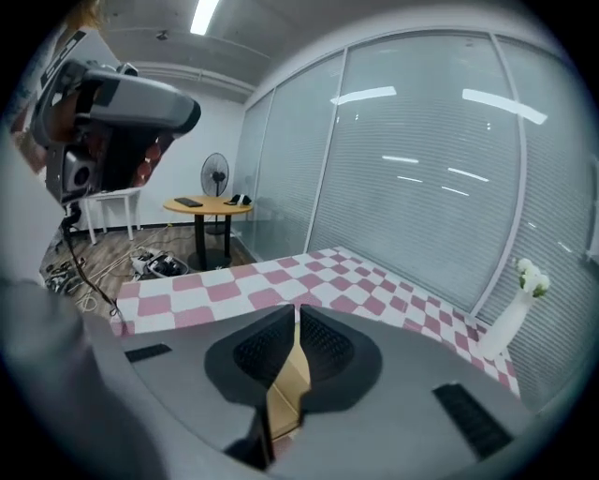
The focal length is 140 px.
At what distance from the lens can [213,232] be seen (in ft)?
7.624

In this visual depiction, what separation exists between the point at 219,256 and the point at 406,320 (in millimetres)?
1992

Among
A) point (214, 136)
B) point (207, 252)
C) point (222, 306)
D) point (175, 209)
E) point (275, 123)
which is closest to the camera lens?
point (222, 306)

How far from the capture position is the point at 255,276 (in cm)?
42.9

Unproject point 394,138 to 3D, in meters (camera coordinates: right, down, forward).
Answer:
(0.483, -0.509, 0.563)

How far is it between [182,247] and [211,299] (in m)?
1.991

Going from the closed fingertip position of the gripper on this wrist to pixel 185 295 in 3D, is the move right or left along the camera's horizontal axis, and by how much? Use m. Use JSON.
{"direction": "left", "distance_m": 0.279}

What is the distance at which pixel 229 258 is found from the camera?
1760 millimetres

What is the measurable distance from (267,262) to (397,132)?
2.923 feet

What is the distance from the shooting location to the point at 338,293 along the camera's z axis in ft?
1.398

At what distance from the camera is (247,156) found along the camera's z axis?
1.923 metres

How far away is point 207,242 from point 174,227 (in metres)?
0.941

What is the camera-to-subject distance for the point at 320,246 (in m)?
1.012

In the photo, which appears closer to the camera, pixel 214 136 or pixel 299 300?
pixel 299 300

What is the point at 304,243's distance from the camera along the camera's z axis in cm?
113.0

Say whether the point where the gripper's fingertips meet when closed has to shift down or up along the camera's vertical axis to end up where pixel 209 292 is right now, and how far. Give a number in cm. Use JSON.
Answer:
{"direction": "down", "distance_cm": 9.1}

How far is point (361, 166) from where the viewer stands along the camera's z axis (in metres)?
0.726

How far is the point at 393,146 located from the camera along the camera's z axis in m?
0.577

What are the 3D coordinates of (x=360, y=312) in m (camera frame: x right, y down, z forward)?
(0.170, 0.217, 0.357)

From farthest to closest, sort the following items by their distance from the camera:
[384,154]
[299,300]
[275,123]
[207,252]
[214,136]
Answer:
[214,136]
[207,252]
[275,123]
[384,154]
[299,300]

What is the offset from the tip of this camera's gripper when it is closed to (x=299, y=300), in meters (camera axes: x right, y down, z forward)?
(0.004, 0.123, 0.263)

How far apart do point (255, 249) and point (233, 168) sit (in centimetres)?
168.3

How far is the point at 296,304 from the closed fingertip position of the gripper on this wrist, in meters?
0.275

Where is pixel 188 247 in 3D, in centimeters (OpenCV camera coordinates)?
(-159.9, 16.0, 169.7)

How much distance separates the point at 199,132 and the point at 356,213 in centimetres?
285.7

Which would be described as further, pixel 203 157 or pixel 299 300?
pixel 203 157

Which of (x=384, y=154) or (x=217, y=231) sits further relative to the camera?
(x=217, y=231)
